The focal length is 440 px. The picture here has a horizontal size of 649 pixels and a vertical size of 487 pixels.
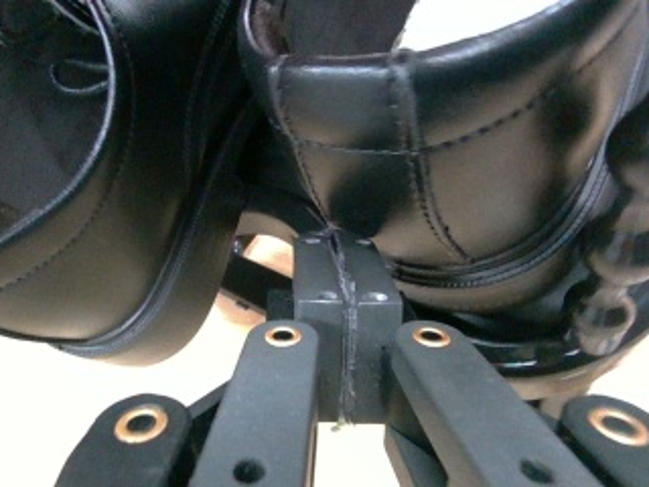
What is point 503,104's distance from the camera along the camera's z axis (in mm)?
71

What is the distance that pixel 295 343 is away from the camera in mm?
71

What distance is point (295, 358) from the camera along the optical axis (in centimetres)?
6.8

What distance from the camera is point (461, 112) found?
0.07 m

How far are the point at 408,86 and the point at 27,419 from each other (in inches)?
13.61

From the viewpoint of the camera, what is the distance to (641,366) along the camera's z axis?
0.22 meters

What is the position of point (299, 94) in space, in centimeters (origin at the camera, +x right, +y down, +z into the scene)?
(-0.5, -2.6, 7.7)

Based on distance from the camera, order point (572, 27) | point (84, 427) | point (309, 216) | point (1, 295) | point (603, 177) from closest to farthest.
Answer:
point (572, 27), point (603, 177), point (1, 295), point (309, 216), point (84, 427)

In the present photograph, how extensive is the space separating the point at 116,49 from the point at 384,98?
0.09m

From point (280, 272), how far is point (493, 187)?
219 millimetres

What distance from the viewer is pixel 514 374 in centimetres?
13.1

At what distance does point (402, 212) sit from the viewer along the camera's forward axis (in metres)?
0.09

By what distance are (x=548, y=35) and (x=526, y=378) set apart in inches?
3.88

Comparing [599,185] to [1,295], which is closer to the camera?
[599,185]

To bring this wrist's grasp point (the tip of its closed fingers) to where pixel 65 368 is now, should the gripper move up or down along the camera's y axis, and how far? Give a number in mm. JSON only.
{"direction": "down", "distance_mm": 83}

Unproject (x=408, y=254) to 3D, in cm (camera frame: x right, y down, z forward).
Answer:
(2.1, 0.3, 11.0)

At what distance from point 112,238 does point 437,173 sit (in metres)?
0.11

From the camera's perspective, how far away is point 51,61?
0.17m

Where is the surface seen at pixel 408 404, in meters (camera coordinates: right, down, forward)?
(0.014, 0.027, 0.074)

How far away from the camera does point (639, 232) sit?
9.1cm

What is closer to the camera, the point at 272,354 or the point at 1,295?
the point at 272,354

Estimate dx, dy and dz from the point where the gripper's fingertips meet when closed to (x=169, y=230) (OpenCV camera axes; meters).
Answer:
(-0.058, -0.013, 0.045)

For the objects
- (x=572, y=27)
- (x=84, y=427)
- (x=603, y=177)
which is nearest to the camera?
(x=572, y=27)

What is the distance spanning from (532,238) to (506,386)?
5.1cm

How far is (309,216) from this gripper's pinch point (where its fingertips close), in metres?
0.07

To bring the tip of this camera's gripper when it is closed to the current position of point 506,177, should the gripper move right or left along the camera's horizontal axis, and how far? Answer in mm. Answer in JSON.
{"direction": "right", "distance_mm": 33}

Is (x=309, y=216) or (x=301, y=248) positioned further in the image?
(x=309, y=216)
